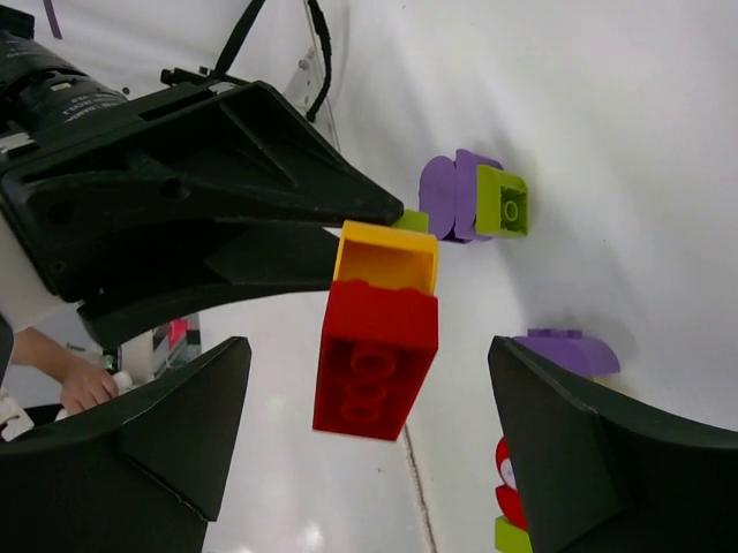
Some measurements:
Operator: Which way would a fan aimed from the green lego at pixel column 501, row 190 at the red lego at pixel column 381, row 331 push the air, right or left as seen by the camera?
(1) right (2) left
Robot: 2
Operator: If the green lego at pixel column 501, row 190 and the red lego at pixel column 381, row 331 were slid sideways until both sat on one line of sight from the camera, which would block the view of the other, the red lego at pixel column 381, row 331 or the green lego at pixel column 501, row 190?
(1) the red lego (2) the green lego
Robot: 1
Operator: If you crop this photo a little at a time from the bottom edge, which of the green lego at pixel column 501, row 190 or the red lego at pixel column 381, row 331 gets cut off first?
(1) the red lego (2) the green lego
Robot: 1
Operator: In 'from the camera, the green lego at pixel column 501, row 190 is on the ___ of the red lego at pixel column 381, row 331', which option is incorrect, left or right?
(1) left (2) right
Robot: 1
